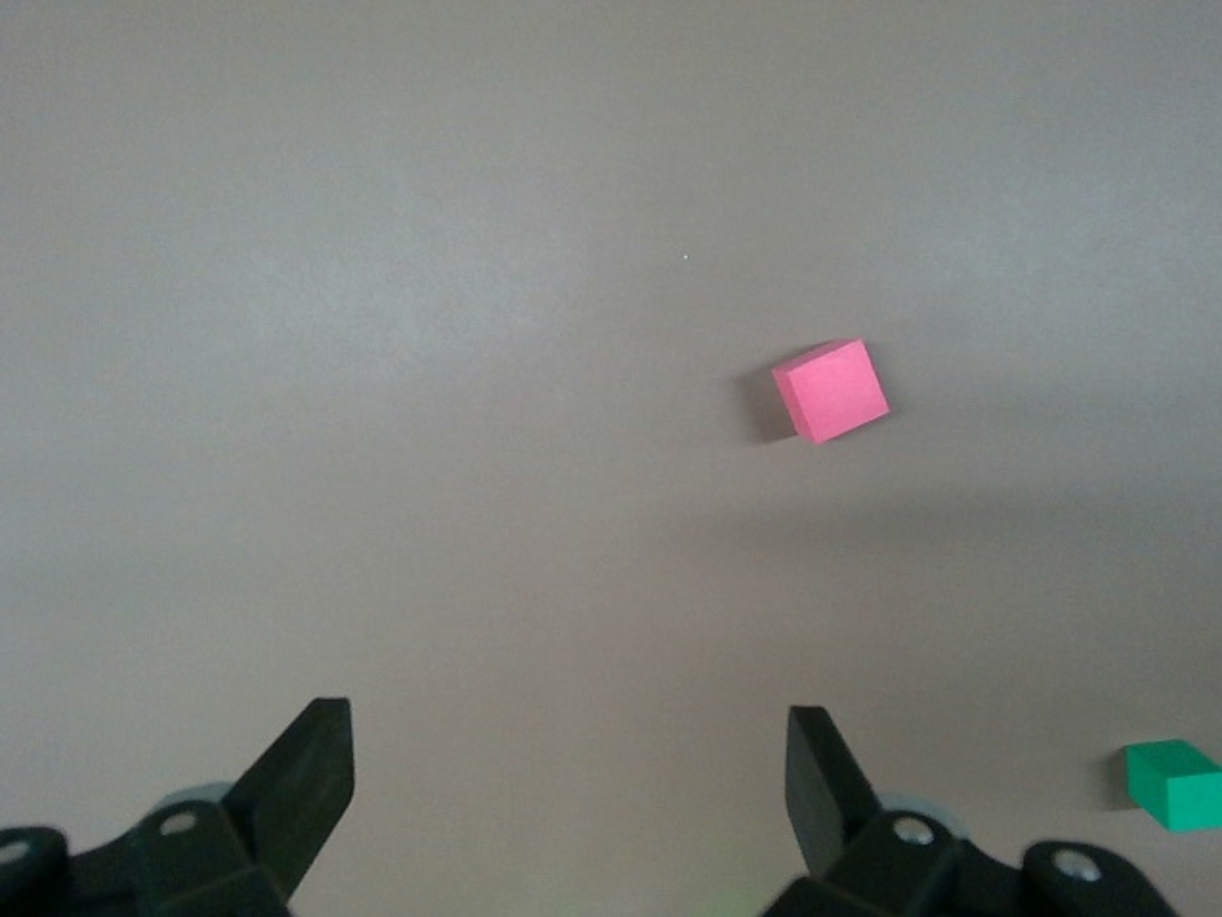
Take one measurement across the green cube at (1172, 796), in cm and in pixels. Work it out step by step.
Real span ≈ 7.7 cm
Opposite edges: (1172, 740), (1172, 831)
Apparent span = 831 - 740 = 91 px
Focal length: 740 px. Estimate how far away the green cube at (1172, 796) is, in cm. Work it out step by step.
Depth = focal length * real span / apparent span = 740 * 7.7 / 91 = 62.6 cm
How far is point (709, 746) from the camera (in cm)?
65.6
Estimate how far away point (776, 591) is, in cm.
63.1
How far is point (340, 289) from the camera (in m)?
0.598
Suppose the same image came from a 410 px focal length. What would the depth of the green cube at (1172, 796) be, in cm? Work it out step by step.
Depth = focal length * real span / apparent span = 410 * 7.7 / 91 = 34.7 cm
